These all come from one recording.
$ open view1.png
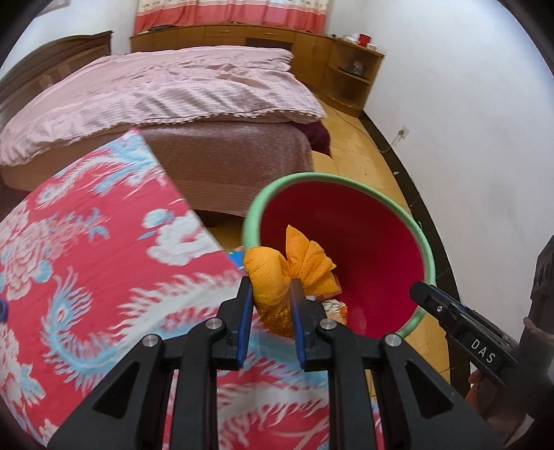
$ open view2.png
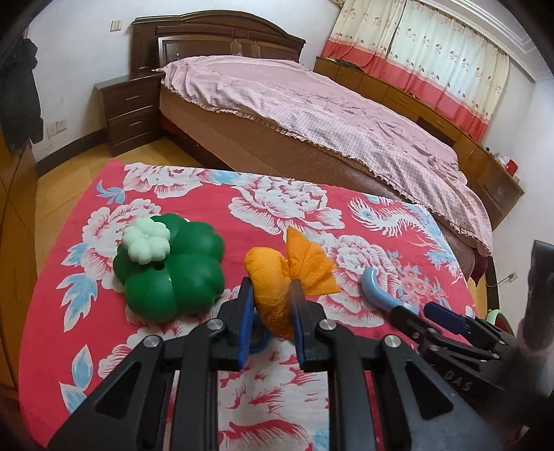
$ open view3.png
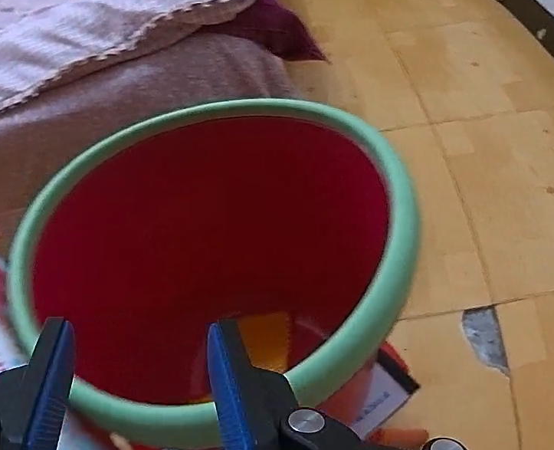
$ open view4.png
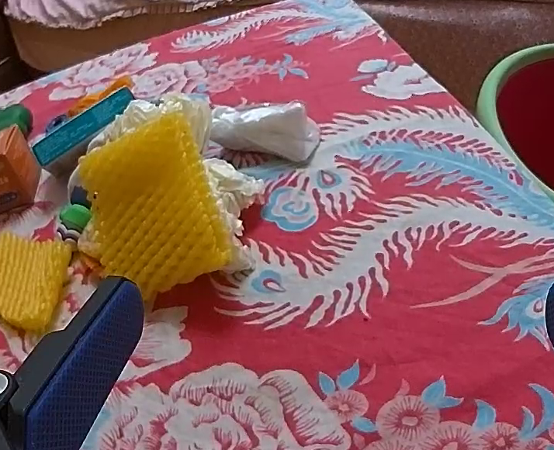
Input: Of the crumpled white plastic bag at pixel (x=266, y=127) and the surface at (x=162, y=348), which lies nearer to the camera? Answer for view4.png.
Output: The surface at (x=162, y=348).
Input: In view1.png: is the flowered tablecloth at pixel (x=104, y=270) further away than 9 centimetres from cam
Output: Yes.
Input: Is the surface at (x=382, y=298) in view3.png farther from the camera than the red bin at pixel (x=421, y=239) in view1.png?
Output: No.
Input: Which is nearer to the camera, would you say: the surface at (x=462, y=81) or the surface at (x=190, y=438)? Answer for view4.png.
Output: The surface at (x=190, y=438).
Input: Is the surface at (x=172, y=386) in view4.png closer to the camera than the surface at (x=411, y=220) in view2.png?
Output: Yes.
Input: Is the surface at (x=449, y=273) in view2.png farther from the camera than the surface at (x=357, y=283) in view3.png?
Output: No.
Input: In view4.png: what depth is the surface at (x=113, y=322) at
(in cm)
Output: Approximately 10.5 centimetres.
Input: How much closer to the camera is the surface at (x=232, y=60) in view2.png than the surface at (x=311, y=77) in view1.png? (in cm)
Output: 83.4 centimetres.
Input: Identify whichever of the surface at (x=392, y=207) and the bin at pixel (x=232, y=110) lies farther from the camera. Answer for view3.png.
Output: The bin at pixel (x=232, y=110).
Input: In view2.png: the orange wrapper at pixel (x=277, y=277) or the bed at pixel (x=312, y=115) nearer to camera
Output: The orange wrapper.
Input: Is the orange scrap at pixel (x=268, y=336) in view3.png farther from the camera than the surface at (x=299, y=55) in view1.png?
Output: No.
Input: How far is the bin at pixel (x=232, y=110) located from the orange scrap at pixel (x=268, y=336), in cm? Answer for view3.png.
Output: Approximately 23.3 centimetres.
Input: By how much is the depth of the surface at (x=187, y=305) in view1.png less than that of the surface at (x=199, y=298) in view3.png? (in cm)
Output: 32.0 centimetres.
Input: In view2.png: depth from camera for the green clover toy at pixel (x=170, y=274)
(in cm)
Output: Approximately 13.4 centimetres.
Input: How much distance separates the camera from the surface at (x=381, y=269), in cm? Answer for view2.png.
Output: Approximately 21.4 centimetres.
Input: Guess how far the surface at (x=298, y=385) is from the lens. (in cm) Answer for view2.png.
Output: Approximately 12.3 centimetres.
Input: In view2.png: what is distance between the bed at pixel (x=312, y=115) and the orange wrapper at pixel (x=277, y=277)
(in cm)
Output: Approximately 77.7 centimetres.
